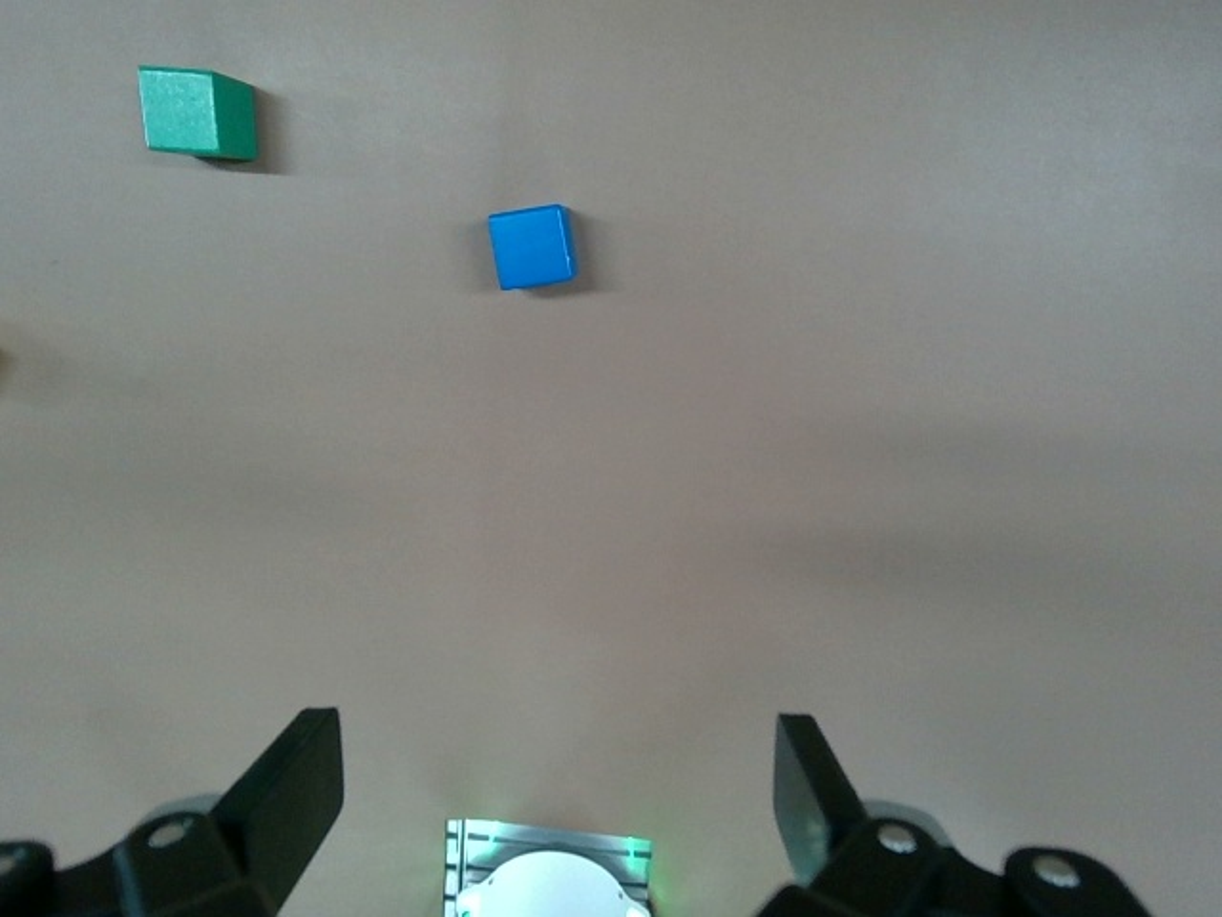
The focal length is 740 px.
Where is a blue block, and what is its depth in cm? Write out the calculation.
Location: (531, 239)
Edge pixels: (495, 253), (572, 240)
Size in the image = sqrt((572 - 495)^2 + (253 - 240)^2) = 78 px
Physical size: about 5.2 cm
Distance = focal length * physical size / size in the image = 740 * 5.2 / 78 = 49.3 cm
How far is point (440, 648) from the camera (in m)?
0.64
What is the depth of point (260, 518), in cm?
61.0
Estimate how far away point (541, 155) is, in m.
0.52
